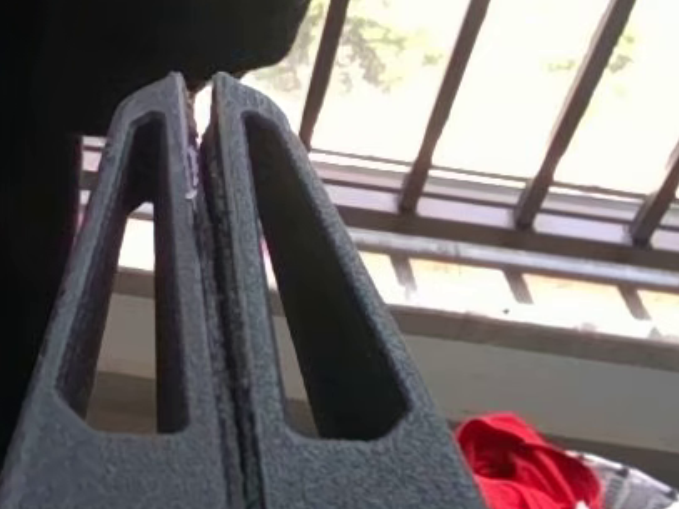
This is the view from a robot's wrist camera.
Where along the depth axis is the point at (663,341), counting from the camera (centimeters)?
125.4 cm
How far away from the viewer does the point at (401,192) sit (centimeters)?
122.0 cm
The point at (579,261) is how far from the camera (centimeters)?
127.5 cm
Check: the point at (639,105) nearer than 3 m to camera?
Yes
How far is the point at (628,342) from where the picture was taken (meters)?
1.251 m
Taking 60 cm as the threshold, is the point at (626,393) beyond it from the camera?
Yes
